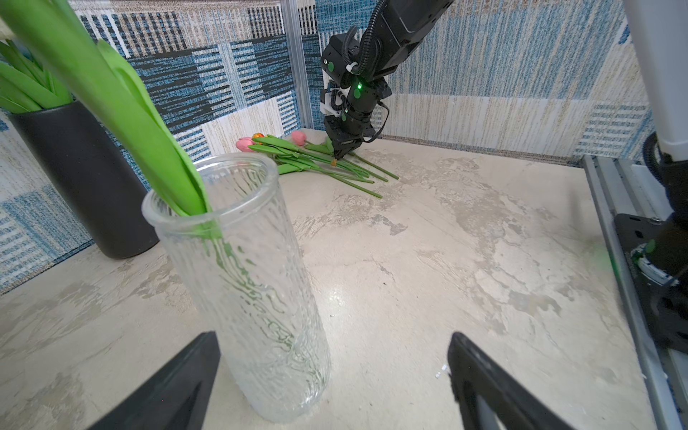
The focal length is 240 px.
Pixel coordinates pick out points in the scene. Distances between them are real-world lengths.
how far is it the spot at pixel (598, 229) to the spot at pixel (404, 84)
Approximately 47.3 cm.
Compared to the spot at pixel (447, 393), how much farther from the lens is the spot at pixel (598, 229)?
12.6 cm, approximately.
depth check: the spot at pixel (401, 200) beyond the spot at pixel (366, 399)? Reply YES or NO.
YES
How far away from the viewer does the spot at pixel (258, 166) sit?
14.5 cm or so.
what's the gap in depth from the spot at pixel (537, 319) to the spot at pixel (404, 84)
by 37.2 cm
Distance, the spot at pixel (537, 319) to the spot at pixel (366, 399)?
~19.5 cm
